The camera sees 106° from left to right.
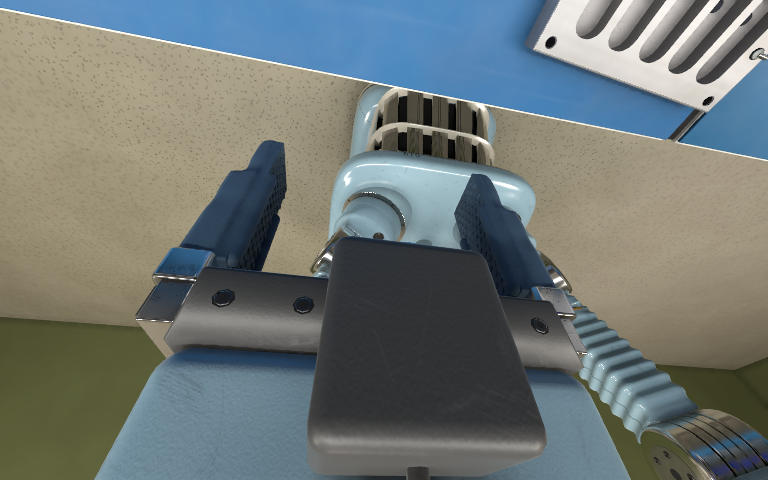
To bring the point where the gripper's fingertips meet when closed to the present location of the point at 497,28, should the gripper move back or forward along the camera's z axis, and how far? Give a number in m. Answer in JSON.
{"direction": "forward", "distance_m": 0.027}

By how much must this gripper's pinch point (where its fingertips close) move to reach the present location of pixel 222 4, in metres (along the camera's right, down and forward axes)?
(-0.093, -0.108, 0.017)

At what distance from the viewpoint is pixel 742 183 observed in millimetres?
1230

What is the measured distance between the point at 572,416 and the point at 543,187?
1357 mm

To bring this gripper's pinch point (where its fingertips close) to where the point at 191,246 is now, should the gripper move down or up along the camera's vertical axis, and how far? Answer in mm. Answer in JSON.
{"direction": "down", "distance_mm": 33}

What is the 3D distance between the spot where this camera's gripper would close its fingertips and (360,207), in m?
0.459

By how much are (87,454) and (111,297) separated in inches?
31.99

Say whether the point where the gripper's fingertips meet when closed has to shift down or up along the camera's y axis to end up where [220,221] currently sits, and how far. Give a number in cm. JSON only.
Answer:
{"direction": "down", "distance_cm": 2.5}

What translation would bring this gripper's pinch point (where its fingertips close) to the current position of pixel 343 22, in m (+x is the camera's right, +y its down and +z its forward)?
(-0.022, -0.103, 0.024)

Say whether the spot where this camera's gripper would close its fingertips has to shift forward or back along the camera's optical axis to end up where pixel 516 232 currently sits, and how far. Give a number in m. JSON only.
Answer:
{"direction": "back", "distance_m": 0.035}

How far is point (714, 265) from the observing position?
161.3 cm

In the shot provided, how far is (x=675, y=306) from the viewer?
6.255 ft

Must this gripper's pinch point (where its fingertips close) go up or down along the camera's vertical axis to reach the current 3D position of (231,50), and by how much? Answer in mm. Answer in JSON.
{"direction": "up", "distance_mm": 92}

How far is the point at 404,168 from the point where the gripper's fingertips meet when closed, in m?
0.495

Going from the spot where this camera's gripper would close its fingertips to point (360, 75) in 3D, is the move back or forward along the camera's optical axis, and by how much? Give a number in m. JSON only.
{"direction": "forward", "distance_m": 0.045}

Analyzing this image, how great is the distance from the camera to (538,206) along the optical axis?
1302 mm

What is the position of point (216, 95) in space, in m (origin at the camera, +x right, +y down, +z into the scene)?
(-0.552, -0.476, 0.956)

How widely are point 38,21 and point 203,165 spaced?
0.525m

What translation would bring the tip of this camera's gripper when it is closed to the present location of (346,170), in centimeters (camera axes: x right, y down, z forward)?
(-8.0, -12.2, 48.7)

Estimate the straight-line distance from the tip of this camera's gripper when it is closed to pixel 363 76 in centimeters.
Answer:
9.4
